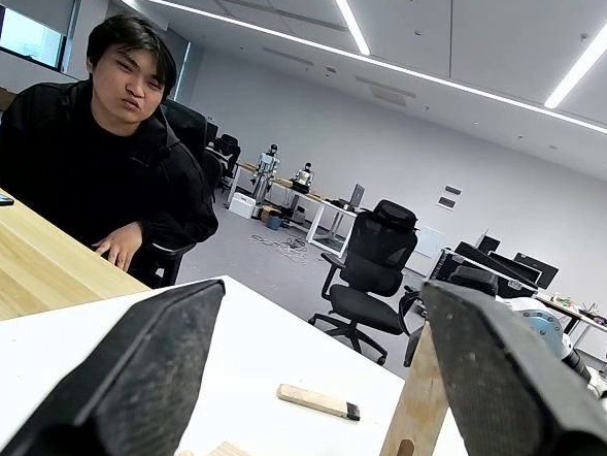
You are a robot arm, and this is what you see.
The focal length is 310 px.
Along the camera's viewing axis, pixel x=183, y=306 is 2.9 in out.
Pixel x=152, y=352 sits 2.3 in from the camera.
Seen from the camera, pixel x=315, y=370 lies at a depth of 21.1 in.
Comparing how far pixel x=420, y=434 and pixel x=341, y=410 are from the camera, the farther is pixel x=341, y=410.
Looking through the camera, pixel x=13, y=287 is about 19.0 in away.
